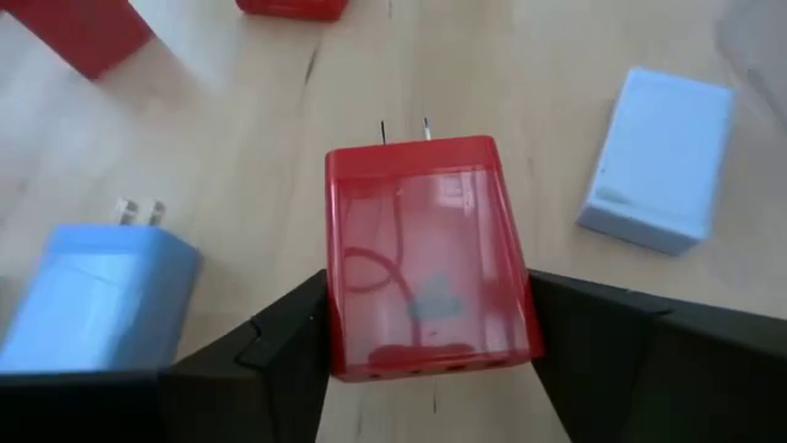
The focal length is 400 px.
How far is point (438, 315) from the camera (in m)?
0.084
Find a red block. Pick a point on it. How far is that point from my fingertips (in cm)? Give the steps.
Where the fingertips would meet: pixel (430, 287), depth ≈ 10.9 cm
Red block: pixel (433, 313), depth ≈ 8.4 cm
Forward = object depth - fingertip depth = 8.4 - 10.9 = -2.5 cm
Right of the fingertips ≈ -0.2 cm
Down from the fingertips ≈ 0.1 cm
Straight-line distance = √(forward² + right² + down²) = √((-2.5)² + (-0.2)² + 0.1²) = 2.5 cm
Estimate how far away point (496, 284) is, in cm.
8.6
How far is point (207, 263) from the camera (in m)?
0.161
